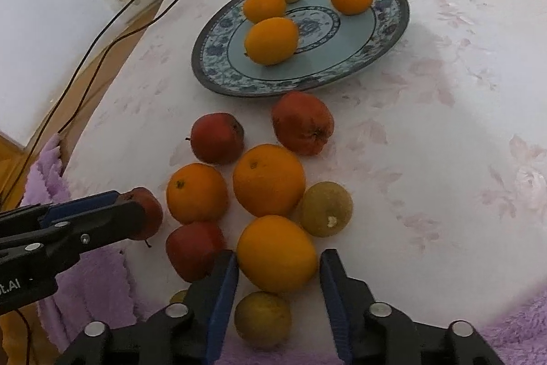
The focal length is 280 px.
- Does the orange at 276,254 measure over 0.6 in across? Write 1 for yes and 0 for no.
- 1
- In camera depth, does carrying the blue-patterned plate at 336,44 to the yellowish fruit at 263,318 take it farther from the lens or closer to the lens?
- closer
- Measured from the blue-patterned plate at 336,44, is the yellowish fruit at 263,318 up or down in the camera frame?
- down
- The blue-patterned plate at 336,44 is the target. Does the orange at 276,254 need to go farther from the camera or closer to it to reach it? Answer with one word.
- farther
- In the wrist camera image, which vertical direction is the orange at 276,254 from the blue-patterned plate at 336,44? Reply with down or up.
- down
